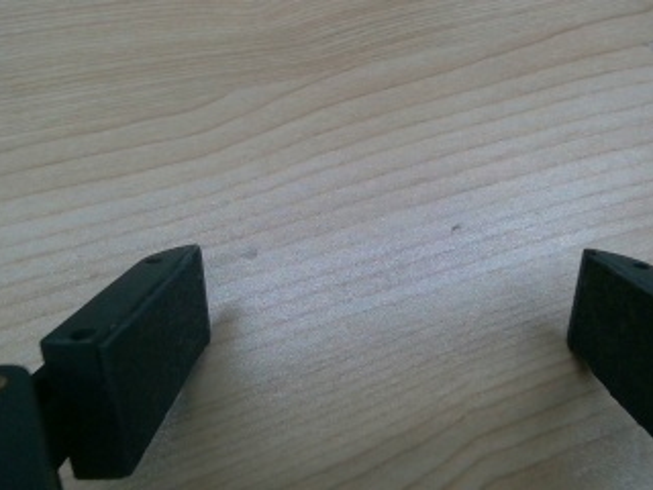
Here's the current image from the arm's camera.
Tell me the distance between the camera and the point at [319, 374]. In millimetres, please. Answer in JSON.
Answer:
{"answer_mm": 131}
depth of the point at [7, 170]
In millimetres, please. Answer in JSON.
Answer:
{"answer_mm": 156}
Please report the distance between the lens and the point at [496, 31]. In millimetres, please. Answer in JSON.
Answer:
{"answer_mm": 192}
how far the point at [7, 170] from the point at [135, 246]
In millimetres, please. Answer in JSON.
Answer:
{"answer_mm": 55}
